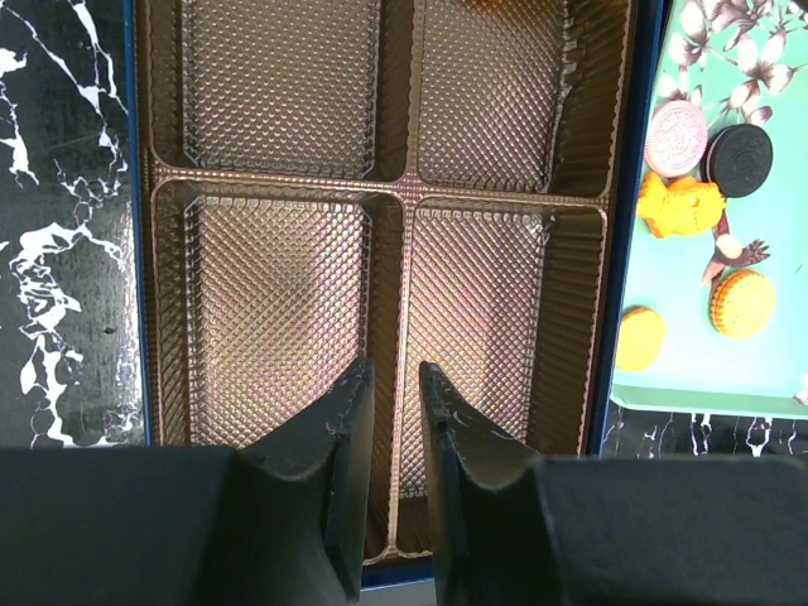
### When adding a border on one side to centre the black cookie, which side is left without a border, right or left?
left

### Is the pixel column number of the mint-green tray @ (734, 53) lower than that of the image's centre column?
no

